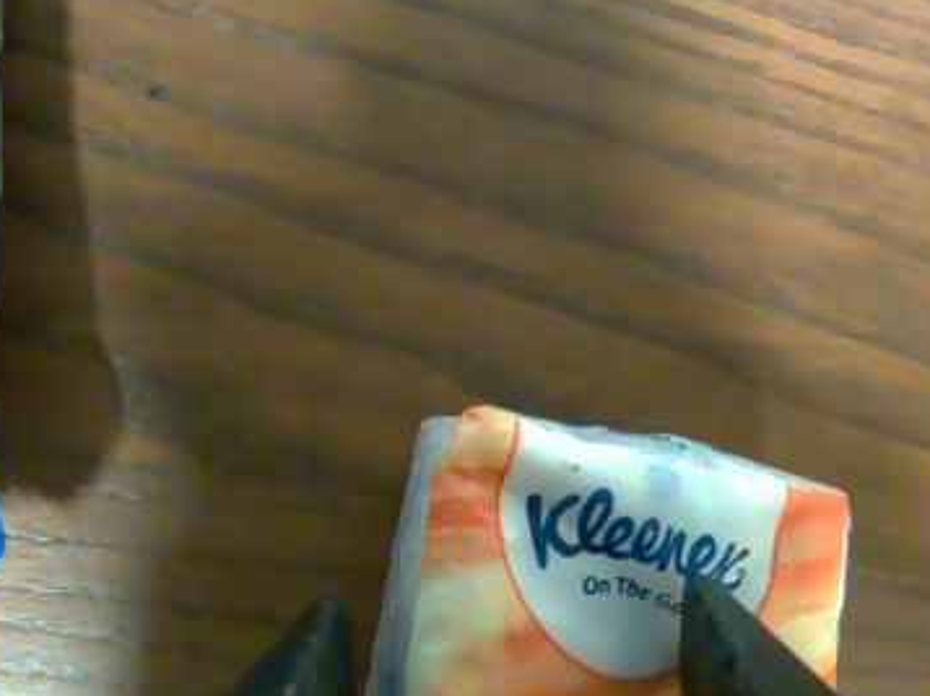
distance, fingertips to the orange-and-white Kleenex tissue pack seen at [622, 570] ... 0.018m
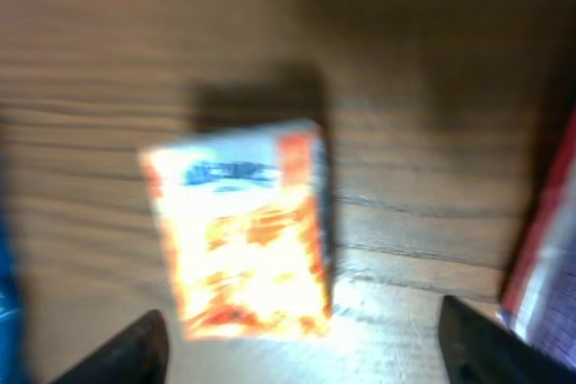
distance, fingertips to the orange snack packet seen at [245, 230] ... 0.035m
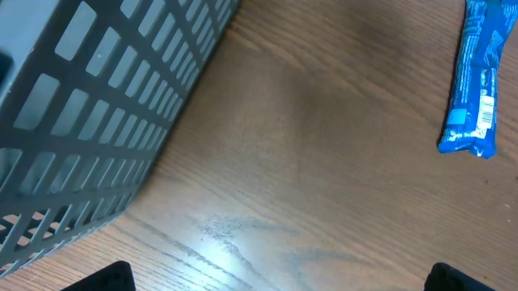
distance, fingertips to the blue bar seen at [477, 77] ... 0.370m
